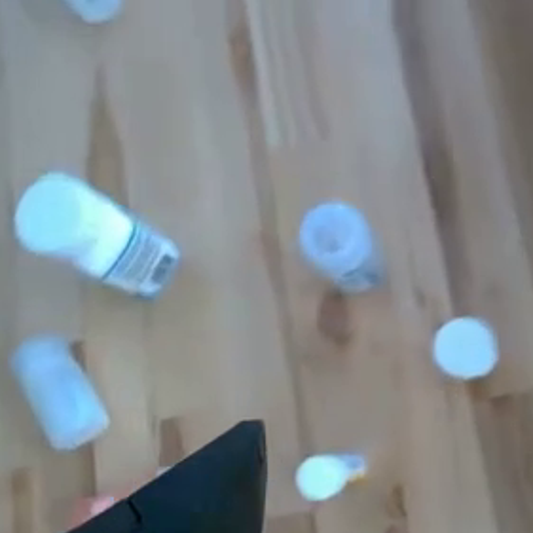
To centre the small white-capped bottle at (57, 387) in view, should the wrist camera pan right or left? Return JSON.
=> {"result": "left"}
With 12 o'clock as straight ahead, which is closer to the direction of the white bottle at (78, 230) for a viewer in front of the camera looking back at it: 3 o'clock or 9 o'clock? Return JSON.
=> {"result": "3 o'clock"}
Suppose the robot wants the white bottle at (78, 230) to leave its view as fast as possible. Should it rotate the camera left or right? Return JSON.
=> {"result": "right"}
